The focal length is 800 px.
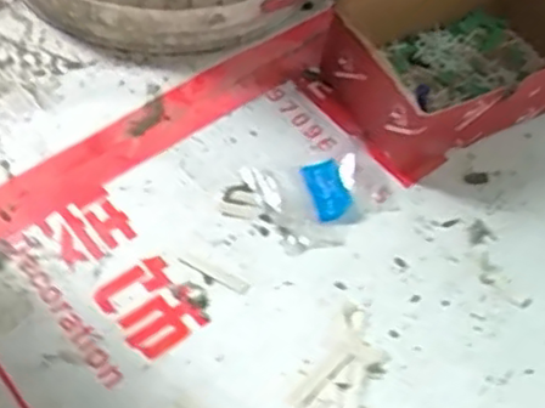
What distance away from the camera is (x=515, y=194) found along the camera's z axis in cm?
61.4

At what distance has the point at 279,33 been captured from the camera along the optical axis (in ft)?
2.257

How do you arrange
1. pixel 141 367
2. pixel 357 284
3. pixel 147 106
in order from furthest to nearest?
pixel 147 106, pixel 357 284, pixel 141 367

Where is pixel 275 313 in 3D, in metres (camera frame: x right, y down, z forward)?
(0.002, 0.073, 0.533)

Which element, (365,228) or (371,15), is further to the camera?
(371,15)

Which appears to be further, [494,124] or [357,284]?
[494,124]

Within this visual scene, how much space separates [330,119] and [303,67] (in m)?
0.057

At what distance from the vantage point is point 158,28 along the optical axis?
0.629 metres

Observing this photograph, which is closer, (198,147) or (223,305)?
(223,305)

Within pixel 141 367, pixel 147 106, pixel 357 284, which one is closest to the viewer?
pixel 141 367

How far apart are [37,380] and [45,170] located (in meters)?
0.161

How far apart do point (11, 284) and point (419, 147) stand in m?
0.301

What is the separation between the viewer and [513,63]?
2.264 feet

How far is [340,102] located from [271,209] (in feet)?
0.394

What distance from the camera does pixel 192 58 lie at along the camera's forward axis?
2.159ft

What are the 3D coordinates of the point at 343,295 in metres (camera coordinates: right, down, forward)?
(0.048, 0.062, 0.545)

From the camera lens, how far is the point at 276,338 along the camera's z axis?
52.2cm

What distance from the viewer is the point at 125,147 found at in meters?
0.593

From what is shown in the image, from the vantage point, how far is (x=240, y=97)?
0.637 metres

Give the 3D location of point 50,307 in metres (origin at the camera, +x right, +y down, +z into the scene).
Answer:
(-0.145, 0.068, 0.513)

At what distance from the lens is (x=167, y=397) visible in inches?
19.18

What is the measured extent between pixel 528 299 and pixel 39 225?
0.342 metres

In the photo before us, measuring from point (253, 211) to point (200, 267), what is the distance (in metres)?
0.062
